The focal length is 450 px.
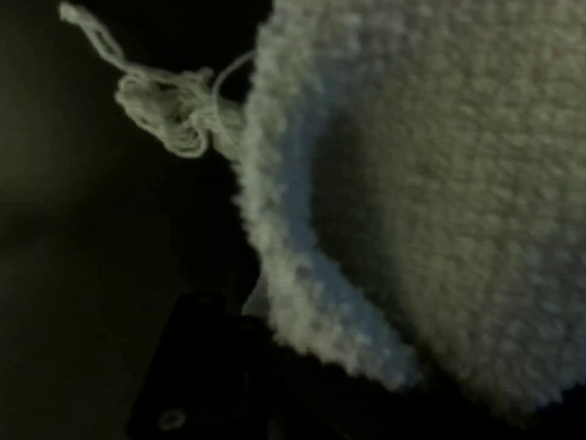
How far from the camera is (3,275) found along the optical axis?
14.7 centimetres

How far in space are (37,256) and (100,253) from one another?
0.019 meters

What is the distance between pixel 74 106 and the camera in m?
0.121

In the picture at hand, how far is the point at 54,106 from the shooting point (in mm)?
120

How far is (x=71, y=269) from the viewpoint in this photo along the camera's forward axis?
0.149 meters

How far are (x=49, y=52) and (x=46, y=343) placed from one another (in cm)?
10.5

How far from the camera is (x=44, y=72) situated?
11.5 cm

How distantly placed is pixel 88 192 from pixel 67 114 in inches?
0.93

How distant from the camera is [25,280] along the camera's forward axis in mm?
149

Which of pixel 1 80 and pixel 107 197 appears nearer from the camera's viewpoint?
pixel 1 80

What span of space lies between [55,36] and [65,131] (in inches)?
0.97

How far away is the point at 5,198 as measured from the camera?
132 mm

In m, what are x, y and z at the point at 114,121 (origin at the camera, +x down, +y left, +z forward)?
(-0.027, 0.049, 0.125)

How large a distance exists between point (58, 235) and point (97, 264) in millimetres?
15

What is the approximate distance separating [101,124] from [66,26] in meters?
0.025

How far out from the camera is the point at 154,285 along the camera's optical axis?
15.6cm

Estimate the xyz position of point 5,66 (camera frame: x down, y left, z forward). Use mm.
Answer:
(-38, 70, 113)

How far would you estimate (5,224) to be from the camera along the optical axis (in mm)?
137

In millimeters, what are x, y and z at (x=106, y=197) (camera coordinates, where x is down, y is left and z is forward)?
(-7, 56, 137)
